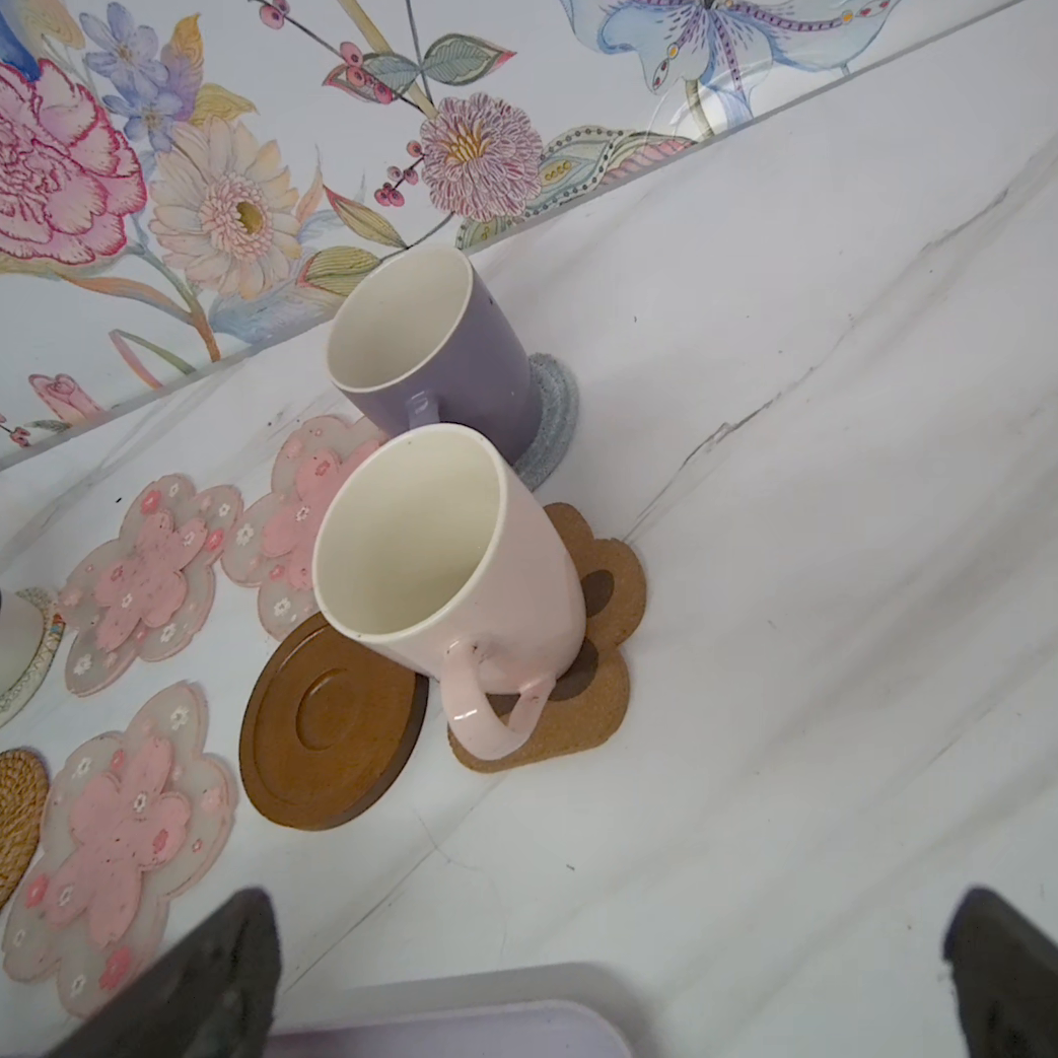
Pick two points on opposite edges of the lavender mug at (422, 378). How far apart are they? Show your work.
True size ≈ 8.0 cm
Opposite edges: (366, 415), (509, 324)
Size in pixels = √((509 - 366)² + (415 - 324)²) = 169 px
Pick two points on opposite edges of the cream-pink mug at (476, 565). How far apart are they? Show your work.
True size ≈ 7.0 cm
Opposite edges: (391, 658), (536, 502)
Size in pixels = √((536 - 391)² + (658 - 502)²) = 213 px
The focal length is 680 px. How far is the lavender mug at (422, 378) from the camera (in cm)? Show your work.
Distance = focal length · true size / size in pixels = 680 · 8.0 / 169 = 32.2 cm
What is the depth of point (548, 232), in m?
0.47
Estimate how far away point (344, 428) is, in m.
0.46
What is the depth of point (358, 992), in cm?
28.7
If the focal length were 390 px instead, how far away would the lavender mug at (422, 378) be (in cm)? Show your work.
Distance = focal length · true size / size in pixels = 390 · 8.0 / 169 = 18.5 cm
